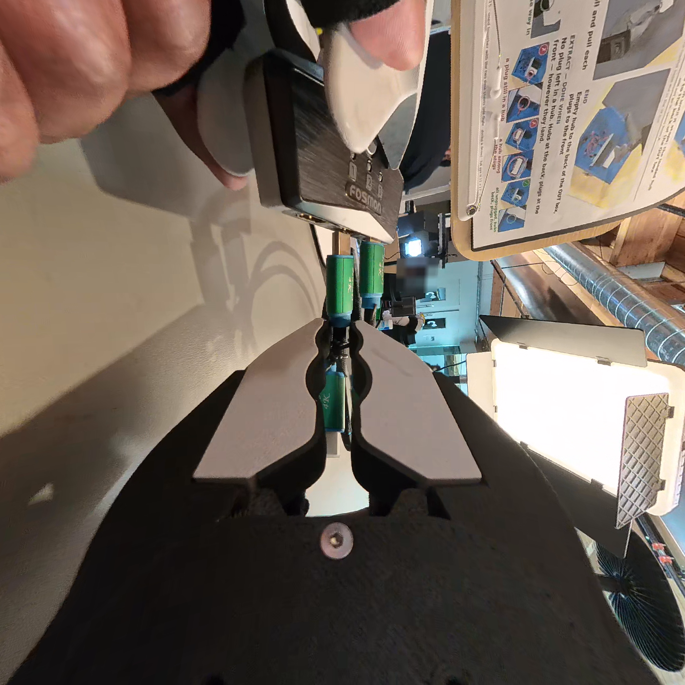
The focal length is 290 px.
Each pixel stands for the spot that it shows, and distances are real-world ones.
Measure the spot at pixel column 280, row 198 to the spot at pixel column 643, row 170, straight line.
48.0 cm.
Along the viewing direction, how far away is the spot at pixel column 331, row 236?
32.6 cm.
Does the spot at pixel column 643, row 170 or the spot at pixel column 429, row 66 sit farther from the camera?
The spot at pixel column 429, row 66.
